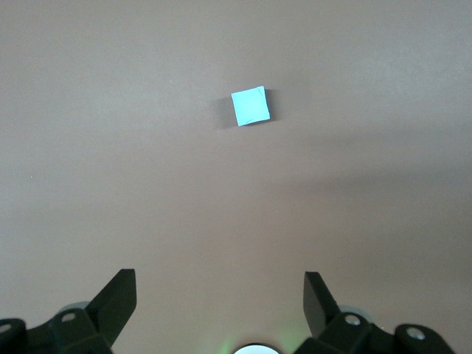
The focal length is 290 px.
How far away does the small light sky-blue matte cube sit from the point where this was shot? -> 52.4 cm
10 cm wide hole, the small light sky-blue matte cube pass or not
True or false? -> True
